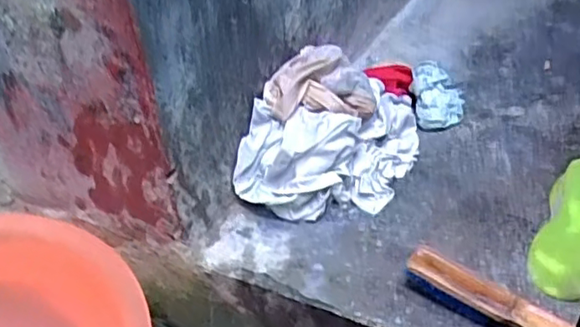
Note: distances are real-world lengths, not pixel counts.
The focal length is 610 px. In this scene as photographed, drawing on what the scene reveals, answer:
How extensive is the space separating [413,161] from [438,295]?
263 mm

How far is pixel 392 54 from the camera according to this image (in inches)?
46.89

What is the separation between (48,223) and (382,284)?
419mm

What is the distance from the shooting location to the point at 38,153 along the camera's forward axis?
2.504ft

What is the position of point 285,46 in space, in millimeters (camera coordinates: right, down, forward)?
(-6, -166, 861)

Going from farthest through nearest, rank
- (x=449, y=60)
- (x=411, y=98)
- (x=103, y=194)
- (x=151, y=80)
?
(x=449, y=60), (x=411, y=98), (x=103, y=194), (x=151, y=80)

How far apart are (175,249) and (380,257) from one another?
24.0cm

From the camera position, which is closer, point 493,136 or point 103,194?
point 103,194

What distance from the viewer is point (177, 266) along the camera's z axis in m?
0.723

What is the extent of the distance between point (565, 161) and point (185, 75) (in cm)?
52.7

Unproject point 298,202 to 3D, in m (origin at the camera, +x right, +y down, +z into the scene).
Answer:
(0.010, 0.047, 0.740)

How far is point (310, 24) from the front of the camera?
93.2cm

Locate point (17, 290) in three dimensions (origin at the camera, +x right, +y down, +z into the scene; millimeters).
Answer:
(-330, 154, 733)

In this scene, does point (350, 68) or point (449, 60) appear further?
point (449, 60)

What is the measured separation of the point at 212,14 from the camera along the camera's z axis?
2.201 feet

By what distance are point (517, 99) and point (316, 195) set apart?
415mm

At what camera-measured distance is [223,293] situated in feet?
2.329

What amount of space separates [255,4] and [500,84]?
0.459 meters

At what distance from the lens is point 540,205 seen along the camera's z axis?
73.1cm

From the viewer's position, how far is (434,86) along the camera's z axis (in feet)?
3.067

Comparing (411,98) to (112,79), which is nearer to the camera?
(112,79)

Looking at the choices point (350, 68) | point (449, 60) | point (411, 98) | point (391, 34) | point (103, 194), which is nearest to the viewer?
point (103, 194)

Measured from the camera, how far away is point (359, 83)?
0.828 m
